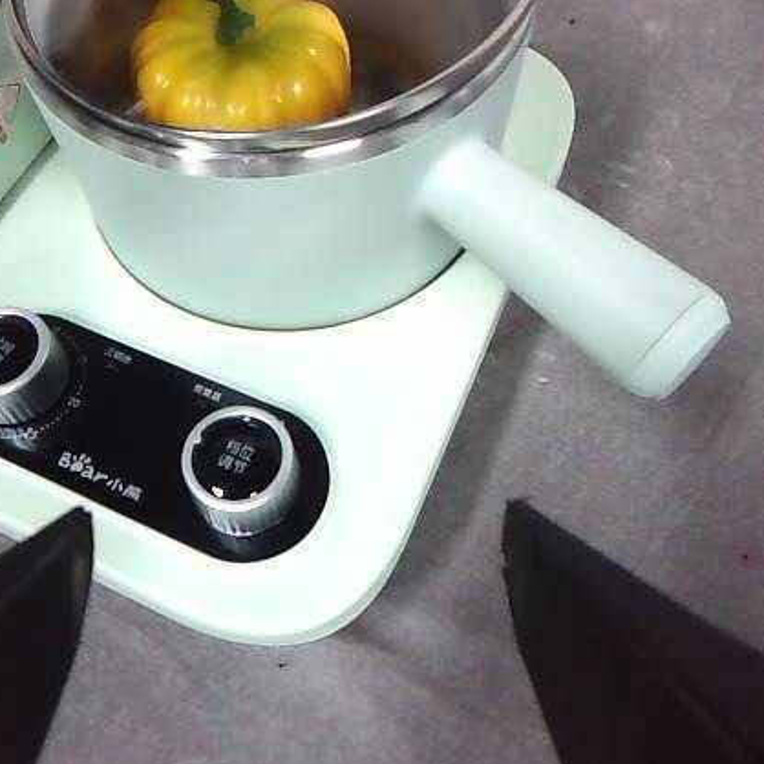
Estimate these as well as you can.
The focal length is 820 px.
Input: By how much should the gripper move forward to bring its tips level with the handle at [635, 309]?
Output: 84 millimetres
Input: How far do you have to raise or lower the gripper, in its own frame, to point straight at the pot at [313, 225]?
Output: Up: 17 millimetres
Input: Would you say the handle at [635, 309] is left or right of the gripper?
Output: Right
